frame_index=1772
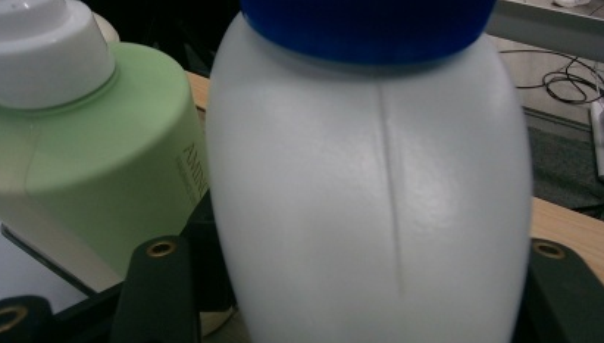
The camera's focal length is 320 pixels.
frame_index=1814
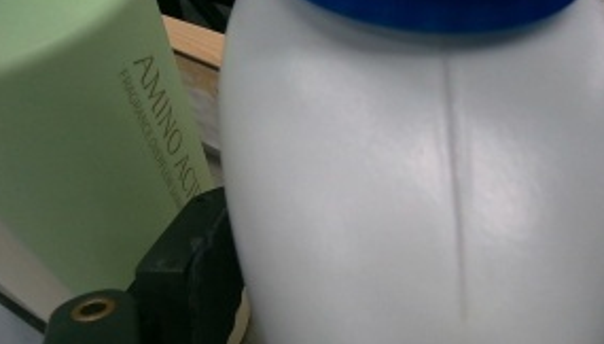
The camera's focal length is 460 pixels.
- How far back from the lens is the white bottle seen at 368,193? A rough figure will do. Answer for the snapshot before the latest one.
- 6 centimetres
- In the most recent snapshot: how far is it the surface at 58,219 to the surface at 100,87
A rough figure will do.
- 4 centimetres
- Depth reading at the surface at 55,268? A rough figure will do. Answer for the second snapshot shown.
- 13 centimetres
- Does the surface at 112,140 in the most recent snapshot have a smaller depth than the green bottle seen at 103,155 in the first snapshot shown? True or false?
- false
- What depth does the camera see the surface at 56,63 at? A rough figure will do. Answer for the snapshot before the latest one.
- 9 centimetres
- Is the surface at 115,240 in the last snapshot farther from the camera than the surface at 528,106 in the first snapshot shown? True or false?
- false
